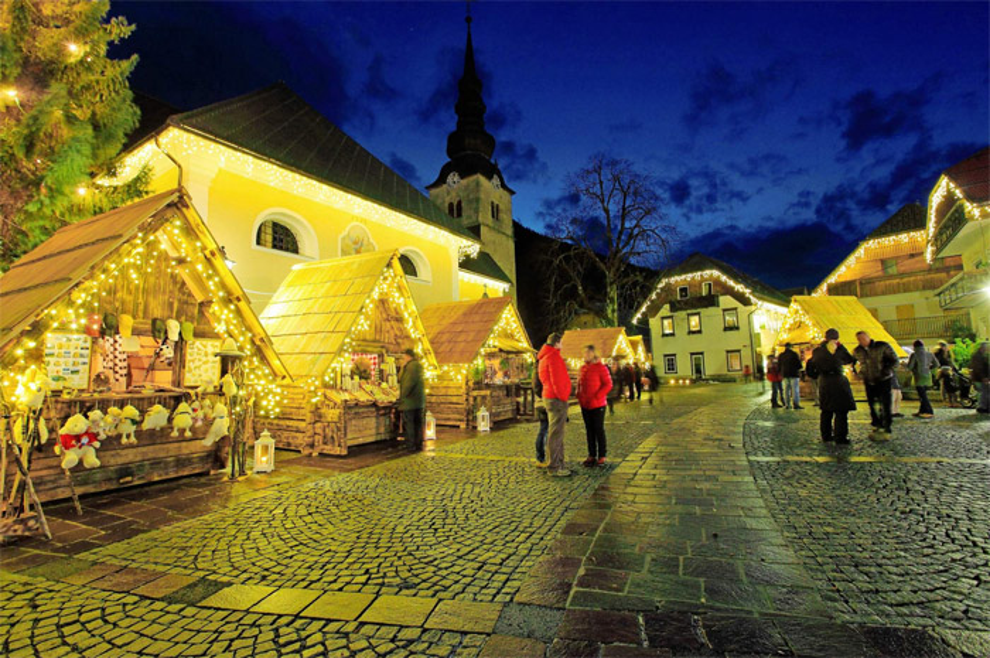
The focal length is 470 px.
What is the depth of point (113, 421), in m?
6.20
